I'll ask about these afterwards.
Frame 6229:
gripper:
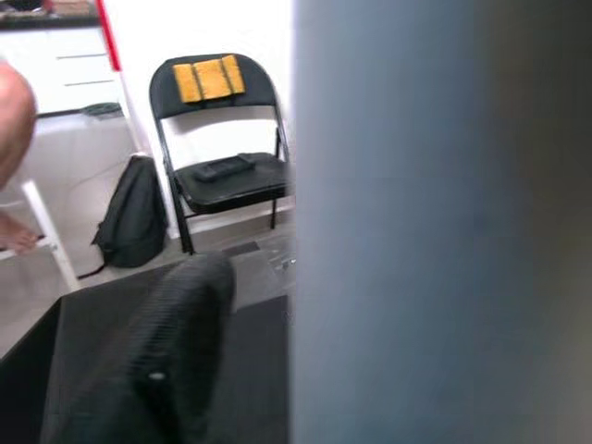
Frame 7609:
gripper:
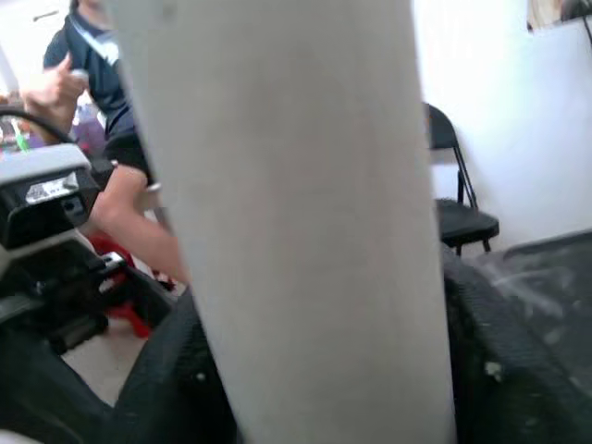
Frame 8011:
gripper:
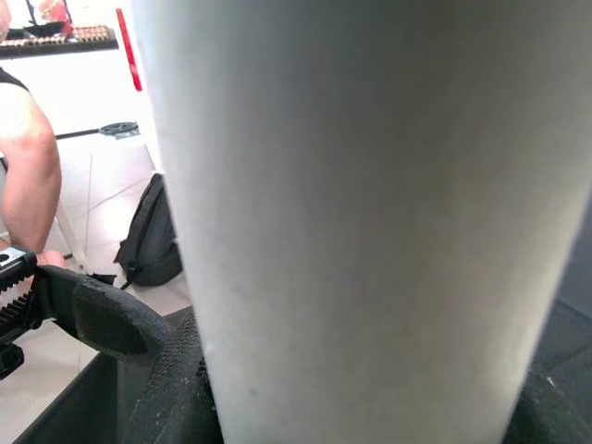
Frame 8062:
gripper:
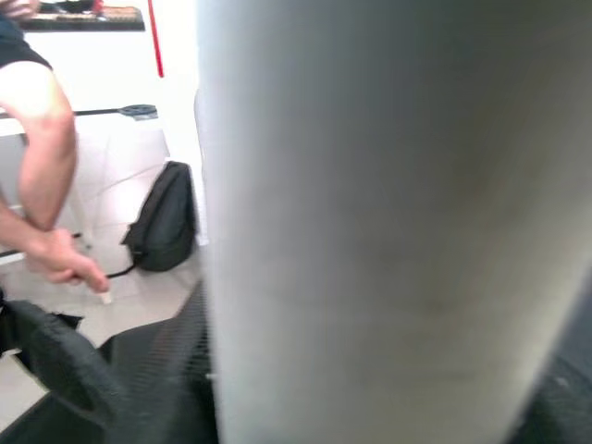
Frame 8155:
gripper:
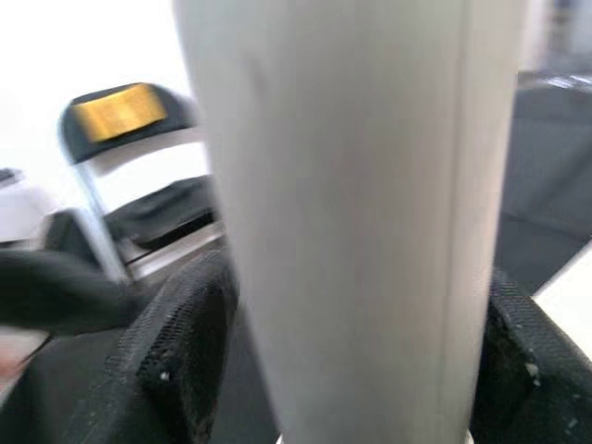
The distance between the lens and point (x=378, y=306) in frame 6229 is 5.5 centimeters.
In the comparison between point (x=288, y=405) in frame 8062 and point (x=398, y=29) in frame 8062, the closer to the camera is point (x=398, y=29) in frame 8062.
